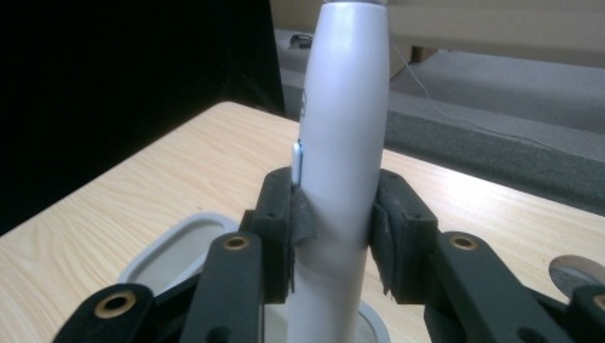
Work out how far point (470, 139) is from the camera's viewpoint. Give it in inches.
about 51.3 inches
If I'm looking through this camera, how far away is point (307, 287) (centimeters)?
about 9.5 centimeters
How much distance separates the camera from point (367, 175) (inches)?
about 3.4 inches
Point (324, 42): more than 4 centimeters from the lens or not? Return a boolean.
true
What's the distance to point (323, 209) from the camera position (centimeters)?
about 8.7 centimeters
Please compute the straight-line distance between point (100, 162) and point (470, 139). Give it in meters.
about 1.360 meters
